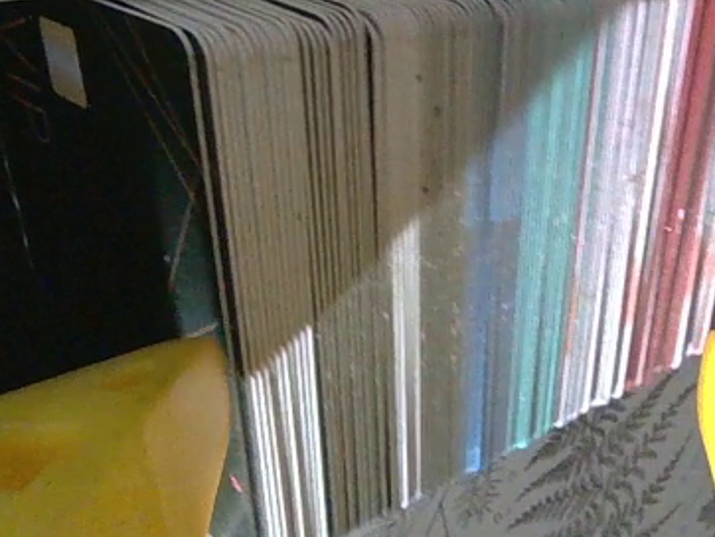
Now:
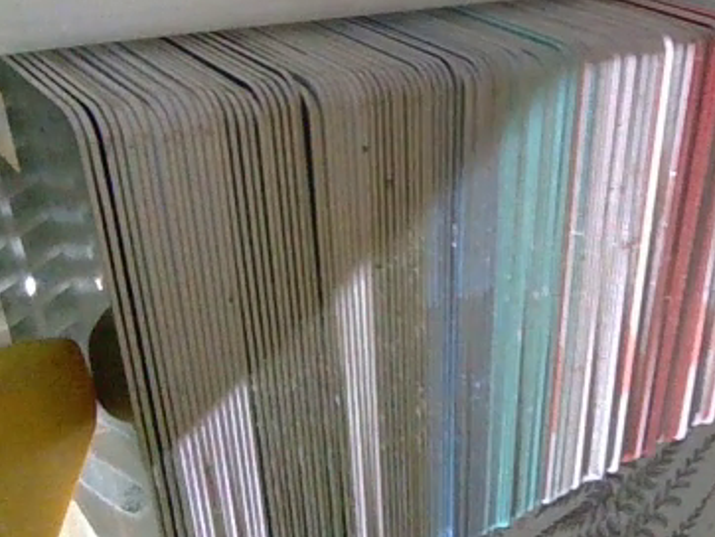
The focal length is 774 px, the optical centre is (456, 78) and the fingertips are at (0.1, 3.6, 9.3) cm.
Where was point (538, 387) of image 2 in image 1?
[555, 312]
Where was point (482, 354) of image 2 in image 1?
[510, 277]
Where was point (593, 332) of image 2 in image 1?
[604, 260]
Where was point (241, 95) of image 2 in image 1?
[315, 26]
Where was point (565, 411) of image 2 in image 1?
[578, 336]
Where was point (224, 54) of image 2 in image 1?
out of view
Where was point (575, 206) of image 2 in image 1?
[592, 139]
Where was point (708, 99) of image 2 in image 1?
[705, 42]
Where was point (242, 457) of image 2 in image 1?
[302, 368]
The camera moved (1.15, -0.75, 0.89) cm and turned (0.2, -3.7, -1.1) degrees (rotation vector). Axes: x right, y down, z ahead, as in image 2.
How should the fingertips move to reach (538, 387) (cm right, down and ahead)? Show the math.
Same point in image 1: (555, 312)
Lens distortion: small
Corrected for the turn = (555, 312) rotated by (-0.2, 3.7, 1.1) degrees = (602, 320)
Disparity in y = 320 - 387 = -67 px
Pixels from centre = 320 - 78 = 242 px
Depth = (focal length × move down - pixels from centre × move ahead) / disparity = (774 × (-0.75) - 242 × 0.89) / (-67) = (-580.5 - 215.38) / (-67) = -795.88 / (-67) = 11.9 cm
Right of the camera = (x - centre x) × depth / focal length = (538 - 456) × 11.9 / 774 = 1.3 cm
Down from the camera = (y - centre y) × depth / focal length = (387 - 78) × 11.9 / 774 = 4.8 cm
Offset = (right, down, depth) - fingertips = (1.3, 4.8, 11.9) - (0.1, 3.6, 9.3) = (1.2, 1.2, 2.6) cm
Between the fingers? no
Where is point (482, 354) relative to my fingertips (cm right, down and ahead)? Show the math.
Same point in image 1: (510, 277)
Lens distortion: small
Corrected for the turn = (510, 277) rotated by (-0.2, 3.7, 1.1) degrees = (557, 283)
Disparity in x = 557 - 482 = 75 px
Pixels from centre = 557 - 456 = 101 px
Depth = (focal length × move right - pixels from centre × move ahead) / disparity = (774 × 1.15 - 101 × 0.89) / 75 = (890.1 - 89.89) / 75 = 800.21 / 75 = 10.7 cm
Right of the camera = (x - centre x) × depth / focal length = (482 - 456) × 10.7 / 774 = 0.4 cm
Down from the camera = (y - centre y) × depth / focal length = (354 - 78) × 10.7 / 774 = 3.8 cm
Offset = (right, down, depth) - fingertips = (0.4, 3.8, 10.7) - (0.1, 3.6, 9.3) = (0.3, 0.2, 1.4) cm
Between the fingers? maybe
